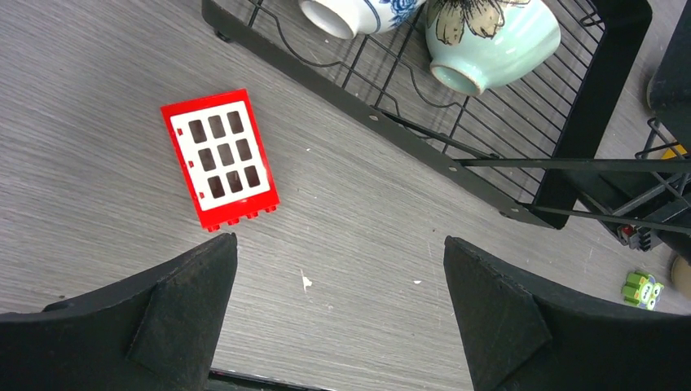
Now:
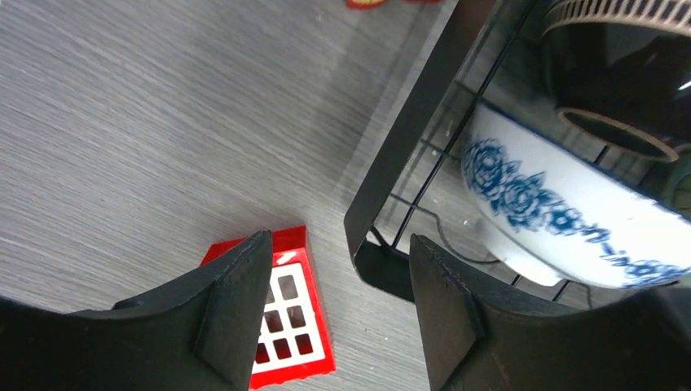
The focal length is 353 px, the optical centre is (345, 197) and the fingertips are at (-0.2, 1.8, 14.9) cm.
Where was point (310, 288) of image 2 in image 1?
[253, 123]
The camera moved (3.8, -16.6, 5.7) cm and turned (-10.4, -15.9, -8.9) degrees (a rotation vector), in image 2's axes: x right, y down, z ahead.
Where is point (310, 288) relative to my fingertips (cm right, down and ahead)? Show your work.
Same point in image 1: (253, 123)
Lens distortion: small
Corrected for the turn = (253, 123) rotated by (10.4, 15.9, 8.9) degrees = (368, 49)
Parallax in y = 49 - 288 = -239 px
Pixels from centre = 49 - 197 = -148 px
Depth = (focal length * move down - pixels from centre * move ahead) / parallax = (353 * (-16.6) - (-148) * 5.7) / (-239) = (-5859.8 - (-843.6)) / (-239) = -5016.2 / (-239) = 21.0 cm
Right of the camera = (x - centre x) * depth / focal length = (310 - 345) * 21.0 / 353 = -2.1 cm
Down from the camera = (y - centre y) * depth / focal length = (288 - 197) * 21.0 / 353 = 5.4 cm
Offset = (right, down, depth) - fingertips = (-2.1, 5.4, 21.0) - (-0.2, 1.8, 14.9) = (-1.9, 3.6, 6.1) cm
Is that point where the fingertips would close? no
